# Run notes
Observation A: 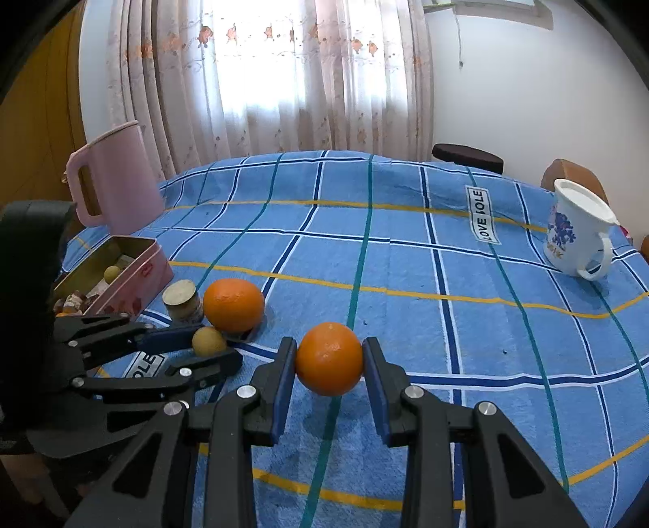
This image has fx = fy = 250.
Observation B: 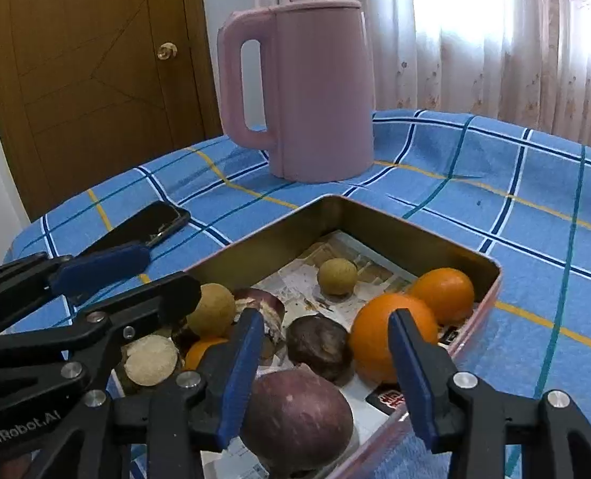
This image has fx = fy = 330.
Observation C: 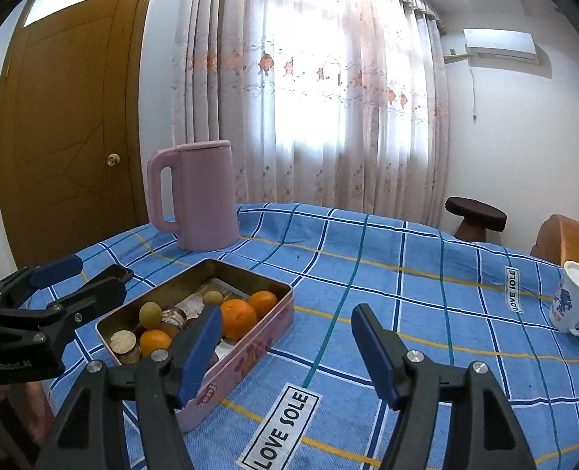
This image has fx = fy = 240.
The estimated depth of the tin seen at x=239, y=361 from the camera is 19.1 cm.
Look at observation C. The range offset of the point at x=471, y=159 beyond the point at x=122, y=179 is 92.7 cm.
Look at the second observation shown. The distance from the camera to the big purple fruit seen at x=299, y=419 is 10.9 cm.
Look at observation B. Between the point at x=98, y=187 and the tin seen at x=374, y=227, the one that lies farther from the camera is the point at x=98, y=187.
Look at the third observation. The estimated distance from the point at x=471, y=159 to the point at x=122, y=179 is 276.7 cm.
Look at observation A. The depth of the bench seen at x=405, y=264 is 22.9 cm.
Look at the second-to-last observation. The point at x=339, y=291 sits 21.8 cm from the camera.
